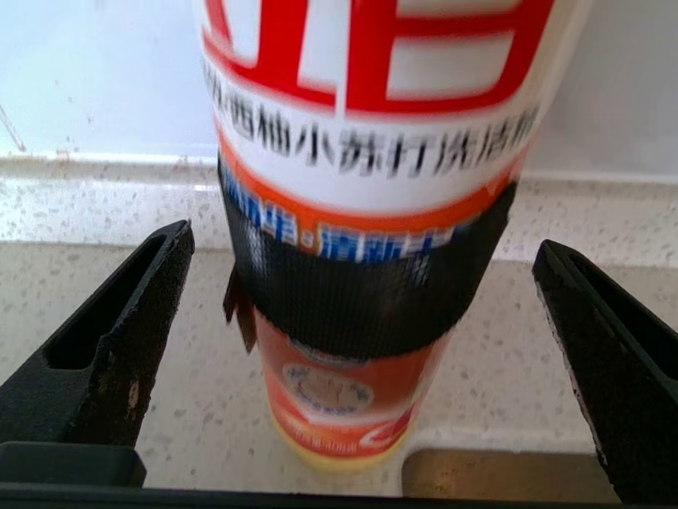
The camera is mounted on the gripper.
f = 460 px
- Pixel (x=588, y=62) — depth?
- roughly 0.177 metres
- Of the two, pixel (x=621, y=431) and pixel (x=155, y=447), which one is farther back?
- pixel (x=155, y=447)
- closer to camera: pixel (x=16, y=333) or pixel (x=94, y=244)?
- pixel (x=16, y=333)
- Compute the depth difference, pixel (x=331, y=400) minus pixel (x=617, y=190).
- roughly -0.109 metres
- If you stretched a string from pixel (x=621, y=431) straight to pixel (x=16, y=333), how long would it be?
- roughly 0.224 metres
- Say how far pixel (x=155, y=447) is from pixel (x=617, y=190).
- roughly 0.226 metres
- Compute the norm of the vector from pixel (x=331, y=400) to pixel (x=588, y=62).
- roughly 0.159 metres
